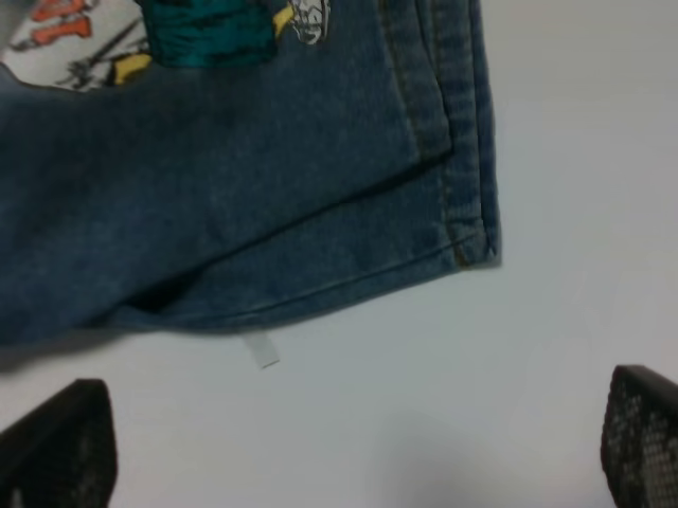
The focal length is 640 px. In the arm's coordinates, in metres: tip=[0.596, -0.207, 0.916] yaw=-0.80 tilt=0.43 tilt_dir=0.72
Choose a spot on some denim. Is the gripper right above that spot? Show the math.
Denim: at (311, 182)
Where the gripper would land: (325, 334)
Error right in the picture ≈ -0.006 m
Error up in the picture ≈ 0.069 m
Picture right, in the arm's axes = (cos(yaw), sin(yaw)) = (cos(-0.80), sin(-0.80)) = (0.697, -0.717)
Picture up, in the arm's axes = (-sin(yaw), cos(yaw)) = (0.717, 0.697)
Move = error right × picture right + error up × picture up = -0.006 × (0.697, -0.717) + 0.069 × (0.717, 0.697) = (0.045, 0.052) m
New position = tip + move = (0.596, -0.207) + (0.045, 0.052) = (0.641, -0.155) m
Length of the move = √(0.045² + 0.052²) = 0.069 m
Lined up (within 0.02 m)? 0.069 ≥ 0.02, so no
